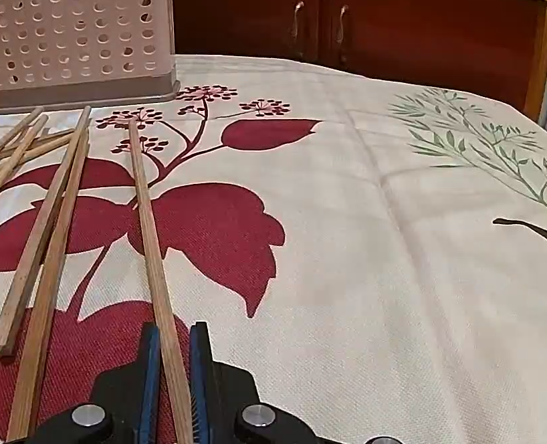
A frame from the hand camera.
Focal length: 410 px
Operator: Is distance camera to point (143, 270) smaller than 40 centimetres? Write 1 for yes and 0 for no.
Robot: 1
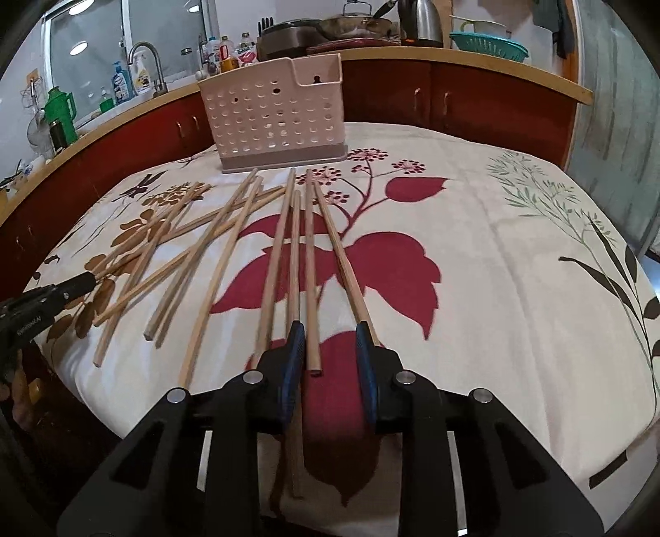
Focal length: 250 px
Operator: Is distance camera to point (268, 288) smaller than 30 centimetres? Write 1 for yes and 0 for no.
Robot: 1
